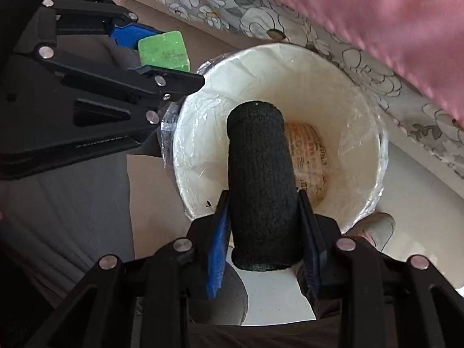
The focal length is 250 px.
The vertical direction in the picture that takes the black fabric tube to the green block at (165,51) is up.
To place the green block at (165,51) at the black fabric tube, the robot would have to move it horizontally to the right in the image.
